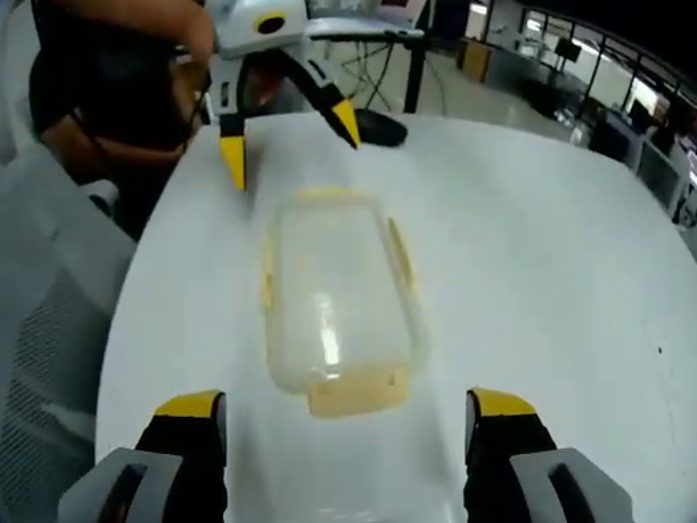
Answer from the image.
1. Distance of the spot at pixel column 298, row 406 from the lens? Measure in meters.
about 0.160 meters
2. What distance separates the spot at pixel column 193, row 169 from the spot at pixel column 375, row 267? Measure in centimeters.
about 27.0 centimeters
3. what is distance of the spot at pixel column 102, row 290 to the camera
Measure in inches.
about 7.4 inches
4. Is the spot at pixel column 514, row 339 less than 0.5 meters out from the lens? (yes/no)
yes
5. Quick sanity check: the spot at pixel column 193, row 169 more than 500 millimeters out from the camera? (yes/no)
no
